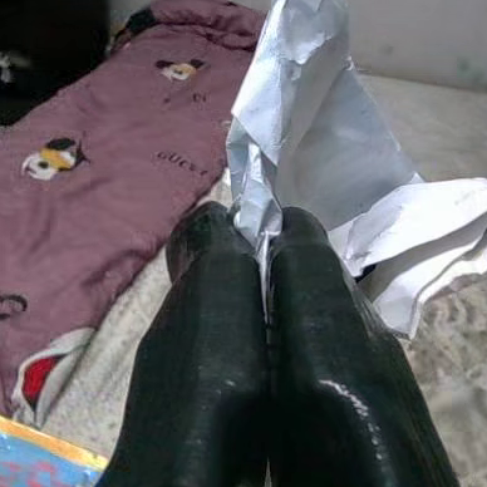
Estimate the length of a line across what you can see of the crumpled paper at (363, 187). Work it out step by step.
Physical span ≈ 6.3 cm
Edge pixels: (251, 64), (449, 283)
Apparent span = √((449 - 251)² + (283 - 64)²) = 295 px
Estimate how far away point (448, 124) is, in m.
1.07
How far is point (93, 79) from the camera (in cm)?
111.0
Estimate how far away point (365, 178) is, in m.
0.14
